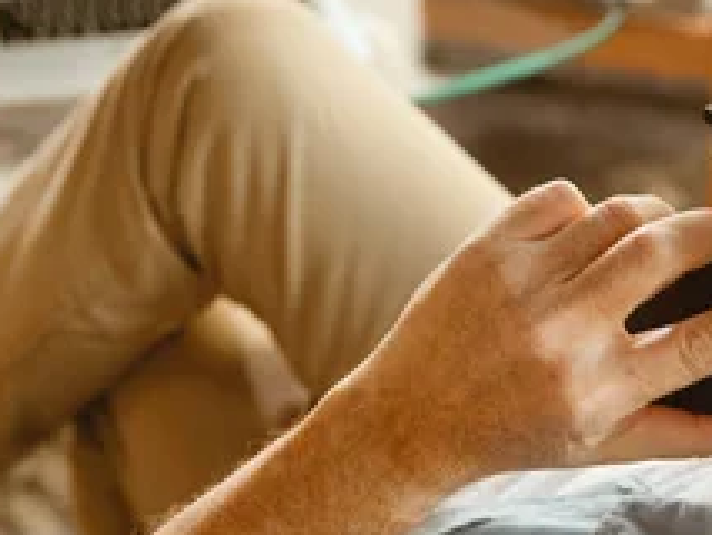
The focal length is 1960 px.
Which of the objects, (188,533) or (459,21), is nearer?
(188,533)

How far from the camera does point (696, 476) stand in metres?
1.20

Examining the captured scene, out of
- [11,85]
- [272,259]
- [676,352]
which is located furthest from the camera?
[11,85]

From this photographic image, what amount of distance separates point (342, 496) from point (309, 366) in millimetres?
520

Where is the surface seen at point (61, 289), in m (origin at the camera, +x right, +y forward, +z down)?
(-0.22, 1.52, 0.02)

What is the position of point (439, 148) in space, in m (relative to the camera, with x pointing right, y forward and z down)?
(0.06, 1.51, -0.09)

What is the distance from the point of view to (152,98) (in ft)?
4.98

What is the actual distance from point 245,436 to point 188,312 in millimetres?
119

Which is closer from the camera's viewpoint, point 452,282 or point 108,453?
point 452,282

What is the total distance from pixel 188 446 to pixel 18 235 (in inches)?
9.3

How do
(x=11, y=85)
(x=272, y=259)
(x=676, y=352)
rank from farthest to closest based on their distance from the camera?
(x=11, y=85)
(x=272, y=259)
(x=676, y=352)

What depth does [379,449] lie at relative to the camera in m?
0.95

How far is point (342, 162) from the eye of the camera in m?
1.47

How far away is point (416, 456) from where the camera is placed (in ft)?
3.07

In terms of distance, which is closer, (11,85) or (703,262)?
(703,262)

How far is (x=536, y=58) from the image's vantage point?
205cm

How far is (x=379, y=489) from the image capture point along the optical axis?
3.11 feet

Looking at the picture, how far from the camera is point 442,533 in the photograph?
1.19m

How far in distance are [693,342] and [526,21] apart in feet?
4.08

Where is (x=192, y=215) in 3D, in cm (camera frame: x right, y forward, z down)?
(-12, 148, -4)

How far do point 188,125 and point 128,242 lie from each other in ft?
0.33

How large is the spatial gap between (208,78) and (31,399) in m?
0.30

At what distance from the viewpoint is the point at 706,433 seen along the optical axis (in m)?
1.01
